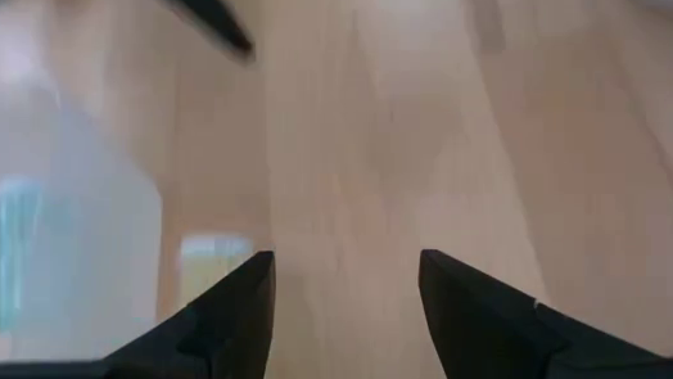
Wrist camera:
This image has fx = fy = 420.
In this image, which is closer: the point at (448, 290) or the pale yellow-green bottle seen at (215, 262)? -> the point at (448, 290)
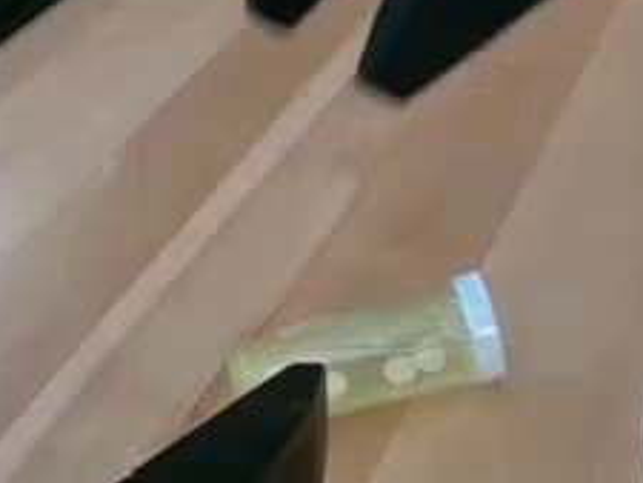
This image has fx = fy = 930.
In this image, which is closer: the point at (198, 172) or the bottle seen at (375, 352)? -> the bottle seen at (375, 352)
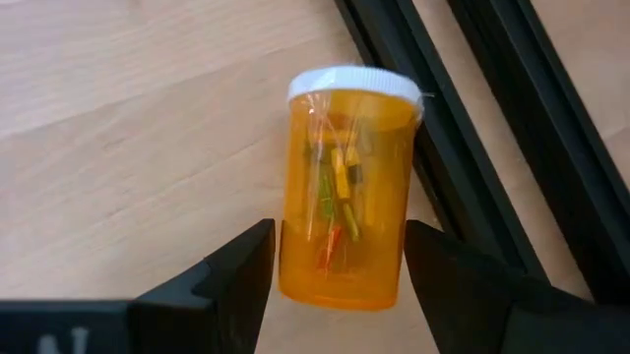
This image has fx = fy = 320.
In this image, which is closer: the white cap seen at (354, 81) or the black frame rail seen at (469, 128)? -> the white cap
